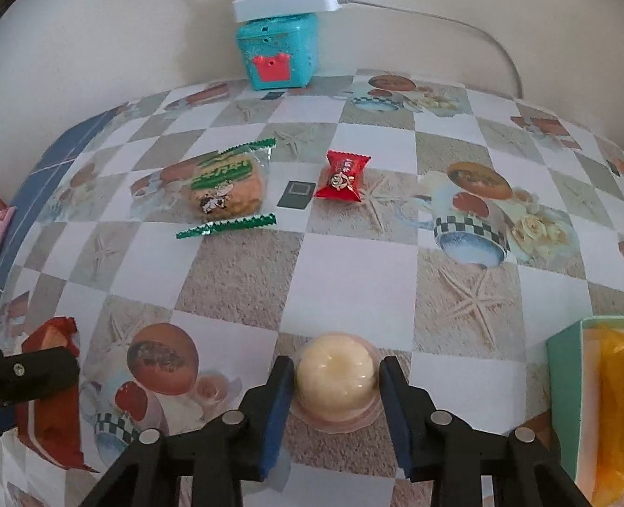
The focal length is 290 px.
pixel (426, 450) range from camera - 5.8 cm
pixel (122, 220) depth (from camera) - 20.3 cm
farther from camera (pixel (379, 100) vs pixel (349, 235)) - Pixel (379, 100)
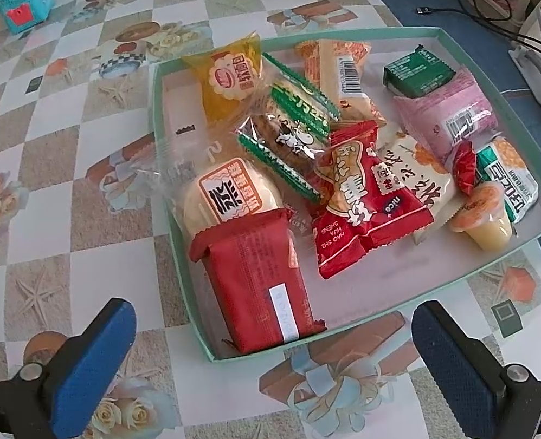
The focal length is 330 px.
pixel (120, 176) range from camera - 23.3 cm
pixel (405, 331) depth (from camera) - 18.3 cm
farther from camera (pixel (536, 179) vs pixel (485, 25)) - Pixel (485, 25)
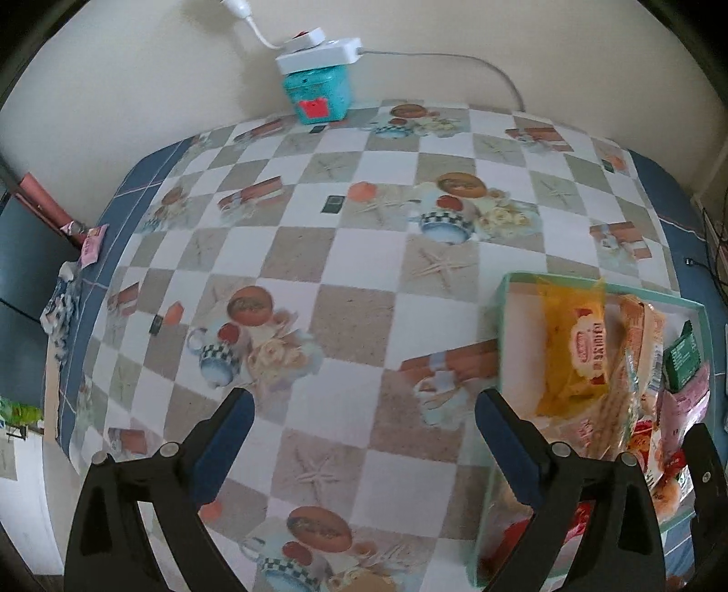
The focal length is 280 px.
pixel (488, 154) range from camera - 27.1 cm
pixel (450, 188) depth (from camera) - 25.7 cm
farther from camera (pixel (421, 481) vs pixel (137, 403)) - Pixel (137, 403)
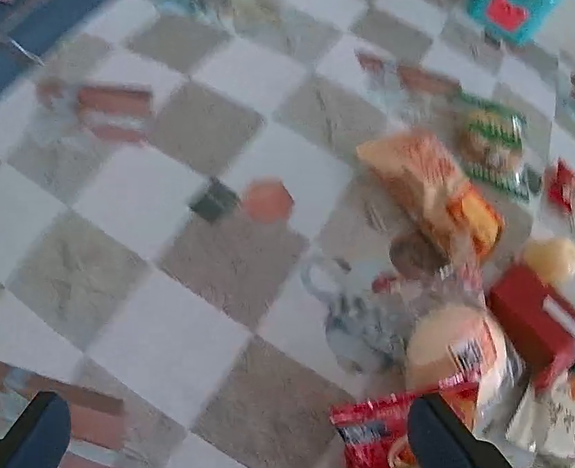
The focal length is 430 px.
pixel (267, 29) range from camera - 31.6 cm
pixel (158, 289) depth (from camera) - 22.0 cm
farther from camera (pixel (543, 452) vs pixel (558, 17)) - Pixel (558, 17)
